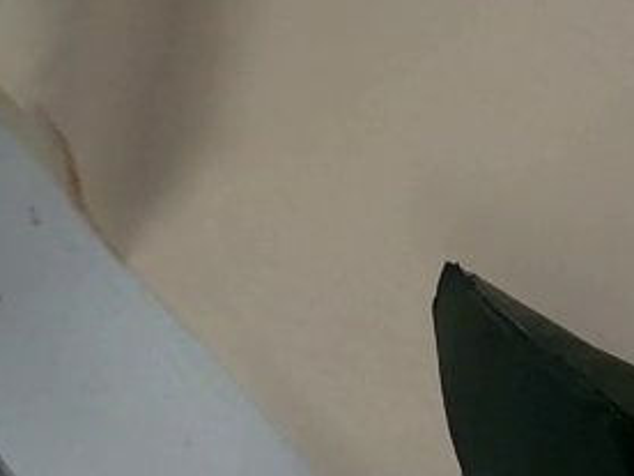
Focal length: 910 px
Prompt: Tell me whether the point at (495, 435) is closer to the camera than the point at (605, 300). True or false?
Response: True

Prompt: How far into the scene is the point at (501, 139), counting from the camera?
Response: Around 31.7 centimetres.

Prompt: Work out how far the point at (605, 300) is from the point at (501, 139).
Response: Straight line: 6.3 centimetres.

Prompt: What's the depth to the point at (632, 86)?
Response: The depth is 30.4 centimetres.

